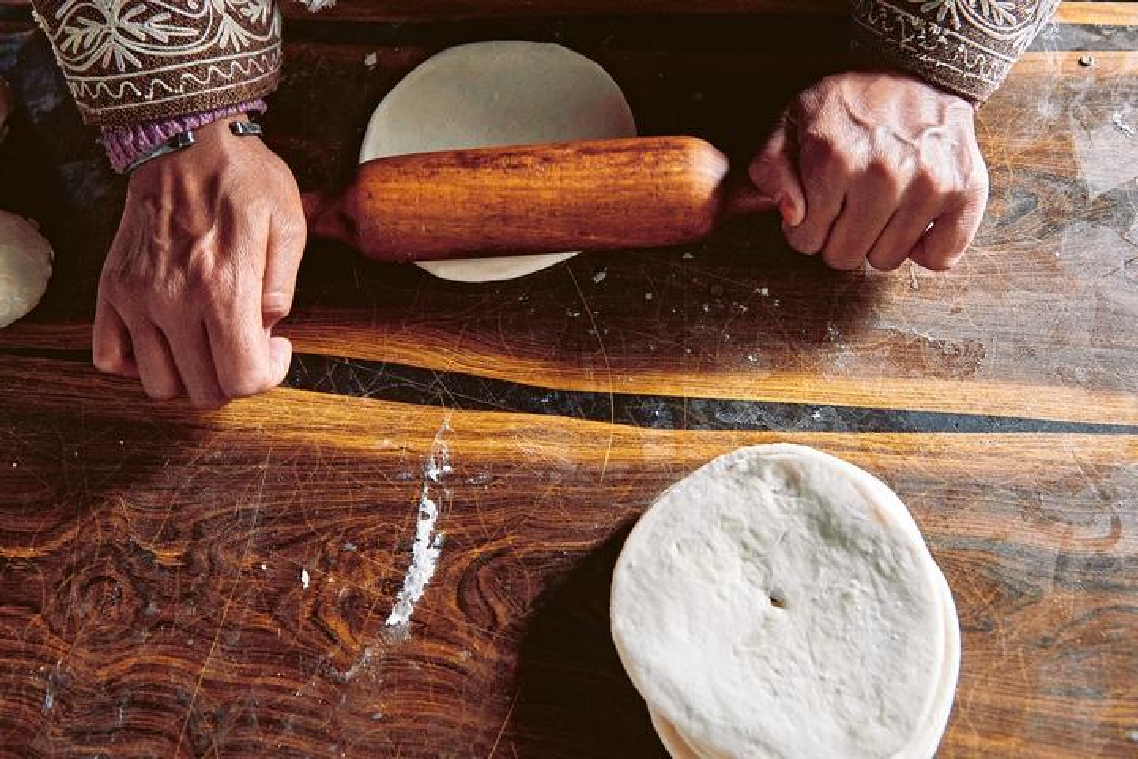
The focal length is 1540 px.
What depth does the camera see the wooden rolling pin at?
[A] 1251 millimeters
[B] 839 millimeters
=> B
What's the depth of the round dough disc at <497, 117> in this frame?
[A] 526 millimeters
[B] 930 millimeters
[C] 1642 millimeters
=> B
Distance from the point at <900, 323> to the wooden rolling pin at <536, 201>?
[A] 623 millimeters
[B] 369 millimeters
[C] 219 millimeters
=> C
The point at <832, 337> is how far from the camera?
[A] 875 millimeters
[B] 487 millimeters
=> A
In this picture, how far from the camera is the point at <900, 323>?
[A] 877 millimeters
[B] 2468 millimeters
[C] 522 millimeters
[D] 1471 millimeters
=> A
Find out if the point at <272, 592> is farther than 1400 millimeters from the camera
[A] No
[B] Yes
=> A
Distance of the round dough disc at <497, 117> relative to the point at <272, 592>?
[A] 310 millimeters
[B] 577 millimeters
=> A
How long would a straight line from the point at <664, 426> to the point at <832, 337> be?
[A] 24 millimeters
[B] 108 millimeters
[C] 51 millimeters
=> B
